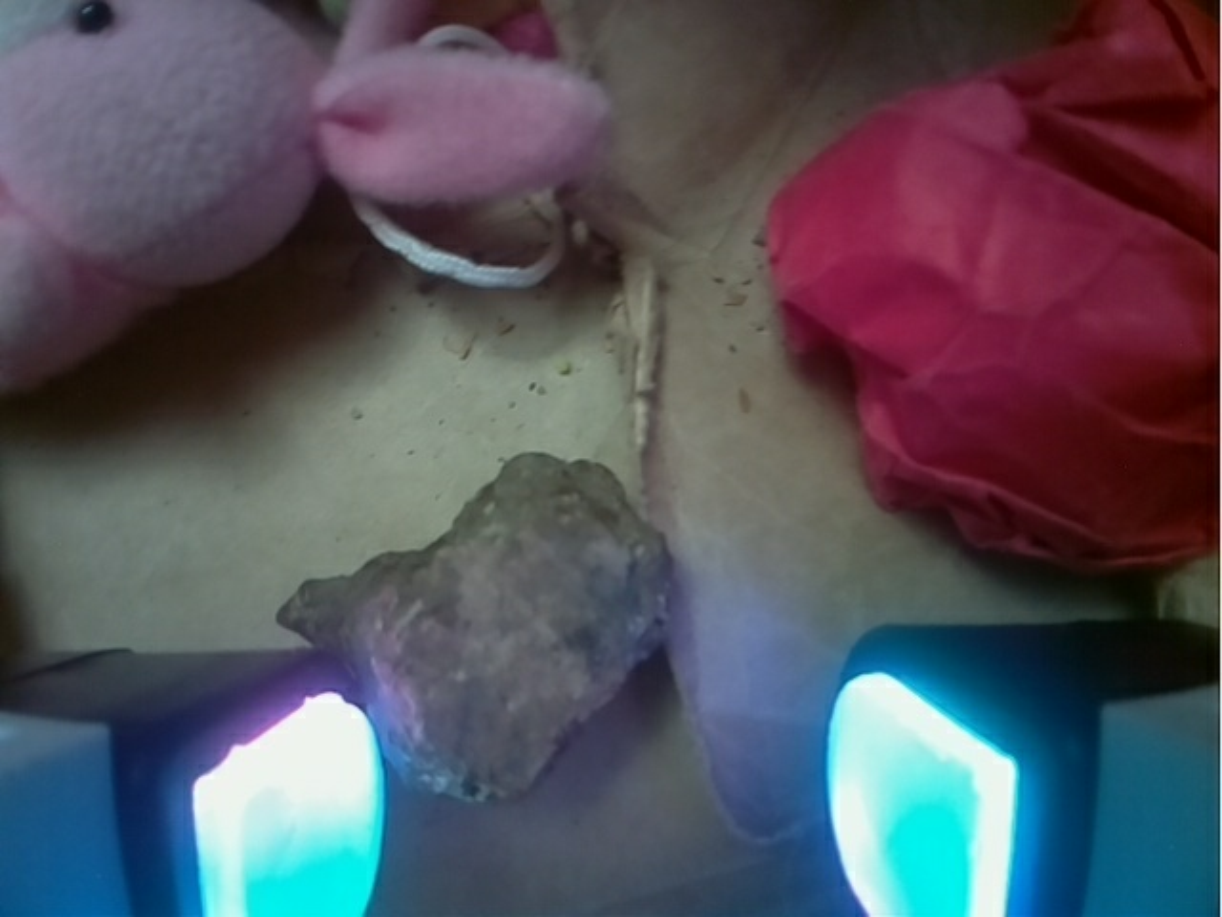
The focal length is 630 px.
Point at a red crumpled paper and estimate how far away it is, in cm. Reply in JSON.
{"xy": [1011, 289], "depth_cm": 4.7}
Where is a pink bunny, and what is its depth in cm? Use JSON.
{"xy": [132, 172], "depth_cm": 5.5}
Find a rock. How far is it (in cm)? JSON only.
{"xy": [493, 640], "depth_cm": 6.1}
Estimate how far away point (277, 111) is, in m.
0.06
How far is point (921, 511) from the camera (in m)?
0.08
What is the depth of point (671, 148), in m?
0.08
